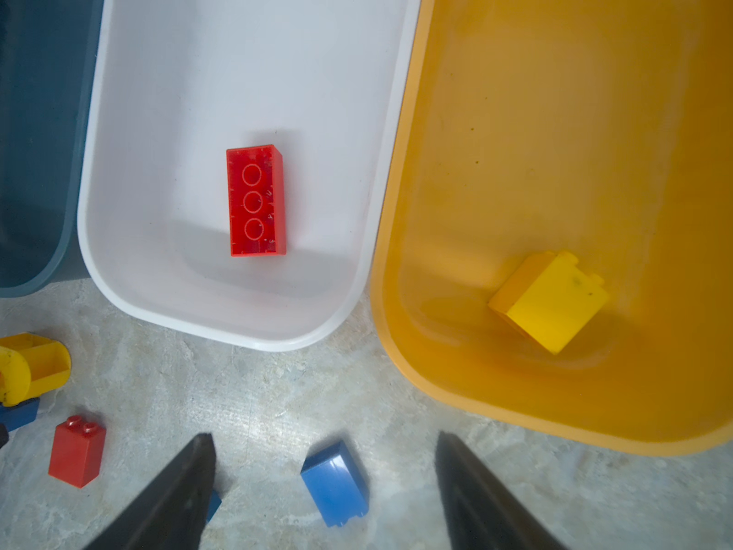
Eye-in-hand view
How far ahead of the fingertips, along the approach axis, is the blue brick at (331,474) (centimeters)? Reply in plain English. Measured along the approach axis, the fingertips are short of the blue brick at (331,474) by 6.4 cm.
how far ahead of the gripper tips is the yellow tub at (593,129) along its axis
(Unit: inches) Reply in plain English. Counting only the direction the gripper points, the yellow tub at (593,129) is ahead of the jaw tips by 5.3 in.
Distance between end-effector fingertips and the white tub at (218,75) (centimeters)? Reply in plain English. The distance separating the white tub at (218,75) from the fingertips is 23.4 cm.
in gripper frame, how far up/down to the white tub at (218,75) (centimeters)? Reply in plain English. The gripper's vertical error to the white tub at (218,75), expressed in its own frame, is 10.7 cm up.
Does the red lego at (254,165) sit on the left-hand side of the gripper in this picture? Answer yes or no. yes
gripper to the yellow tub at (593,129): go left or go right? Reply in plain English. In the photo, the yellow tub at (593,129) is found to the right of the gripper.
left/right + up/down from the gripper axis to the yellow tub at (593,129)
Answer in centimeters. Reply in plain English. To line the gripper up with the yellow tub at (593,129) in its own frame, it should move 15.9 cm to the right and 7.8 cm up.
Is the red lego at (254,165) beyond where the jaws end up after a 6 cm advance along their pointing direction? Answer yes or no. yes
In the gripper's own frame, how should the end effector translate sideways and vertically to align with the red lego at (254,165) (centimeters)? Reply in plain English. To center the red lego at (254,165) on the tool axis, the gripper moves 4.2 cm to the left and 5.8 cm up.
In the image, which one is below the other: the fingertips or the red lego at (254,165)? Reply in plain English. The fingertips appear below the red lego at (254,165) in the image.
